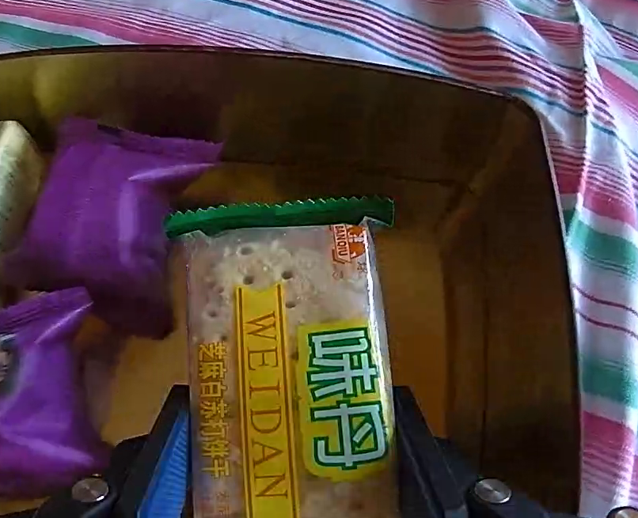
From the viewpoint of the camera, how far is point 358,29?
20.3cm

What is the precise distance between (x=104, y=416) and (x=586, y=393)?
155mm

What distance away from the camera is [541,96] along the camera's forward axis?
0.580 feet

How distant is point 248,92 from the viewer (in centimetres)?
13.7

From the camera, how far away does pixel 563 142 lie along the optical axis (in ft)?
0.552

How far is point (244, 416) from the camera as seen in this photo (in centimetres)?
10.2

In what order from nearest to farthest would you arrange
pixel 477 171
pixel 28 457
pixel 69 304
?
pixel 28 457 < pixel 69 304 < pixel 477 171

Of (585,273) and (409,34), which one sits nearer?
(585,273)

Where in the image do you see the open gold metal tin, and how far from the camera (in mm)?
[562, 269], 103 mm

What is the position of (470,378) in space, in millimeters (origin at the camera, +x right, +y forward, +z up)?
(47, 142, -36)

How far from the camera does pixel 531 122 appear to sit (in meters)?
0.120

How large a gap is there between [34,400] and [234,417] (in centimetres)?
5.5

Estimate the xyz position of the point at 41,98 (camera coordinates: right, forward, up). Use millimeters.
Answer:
(-94, 141, 56)

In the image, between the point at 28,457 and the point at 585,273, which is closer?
the point at 28,457

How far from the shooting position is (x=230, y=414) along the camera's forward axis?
0.102 m

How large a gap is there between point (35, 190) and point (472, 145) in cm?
14.8

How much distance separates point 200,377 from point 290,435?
0.080 feet

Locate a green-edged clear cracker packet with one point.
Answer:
(293,411)

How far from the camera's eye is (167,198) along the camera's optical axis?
14.4cm
